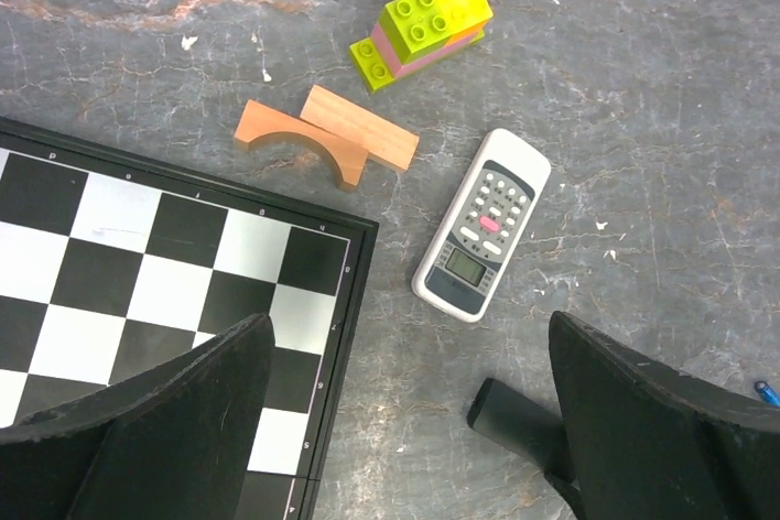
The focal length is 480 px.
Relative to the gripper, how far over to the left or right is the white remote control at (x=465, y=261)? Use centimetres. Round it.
right by 4 centimetres
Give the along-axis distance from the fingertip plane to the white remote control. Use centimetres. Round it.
12 centimetres
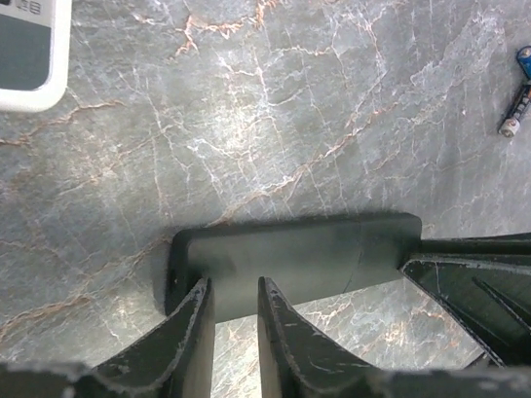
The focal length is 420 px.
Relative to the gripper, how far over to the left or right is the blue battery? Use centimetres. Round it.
right by 19 centimetres
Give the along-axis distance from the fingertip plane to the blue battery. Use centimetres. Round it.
18 centimetres
